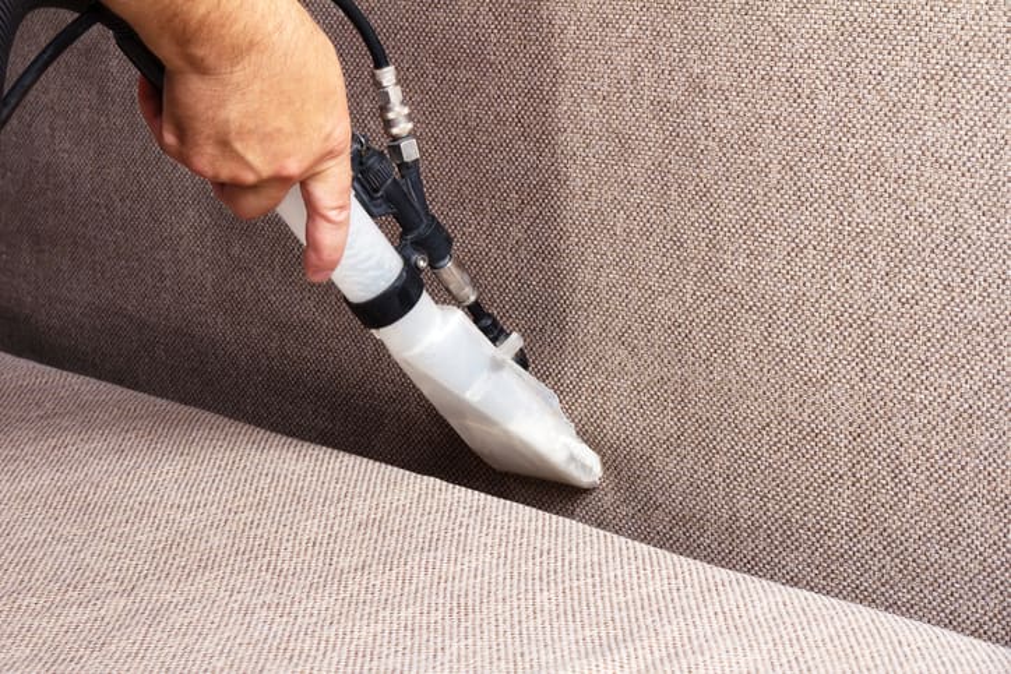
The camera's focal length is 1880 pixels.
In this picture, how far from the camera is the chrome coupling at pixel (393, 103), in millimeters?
1006
